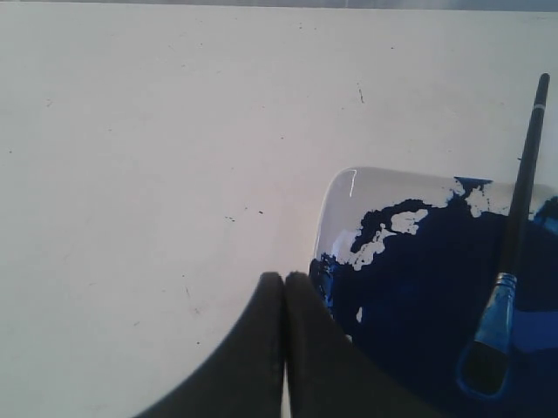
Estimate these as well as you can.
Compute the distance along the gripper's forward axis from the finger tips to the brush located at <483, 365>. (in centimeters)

about 9.1 cm

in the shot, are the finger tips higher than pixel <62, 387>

yes

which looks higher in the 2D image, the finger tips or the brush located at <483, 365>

the finger tips

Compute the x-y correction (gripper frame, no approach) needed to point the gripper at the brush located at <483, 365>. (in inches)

right: 4.4 in, down: 4.1 in

